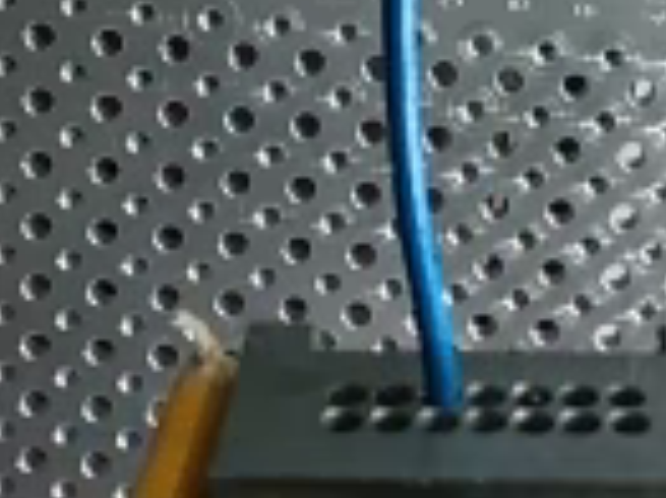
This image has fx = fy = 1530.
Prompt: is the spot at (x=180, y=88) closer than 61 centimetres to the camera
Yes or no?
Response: Yes.

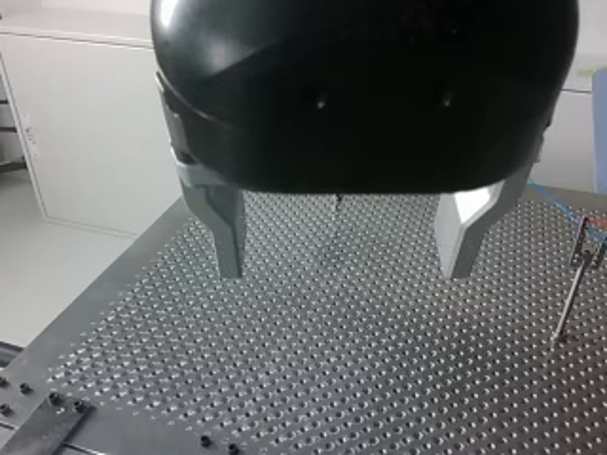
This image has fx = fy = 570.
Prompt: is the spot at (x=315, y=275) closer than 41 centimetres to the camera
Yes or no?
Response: No.

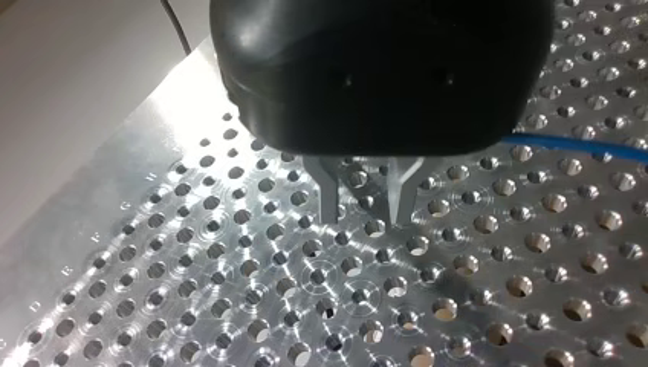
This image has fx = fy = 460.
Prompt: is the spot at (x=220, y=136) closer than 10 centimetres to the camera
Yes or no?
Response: No.

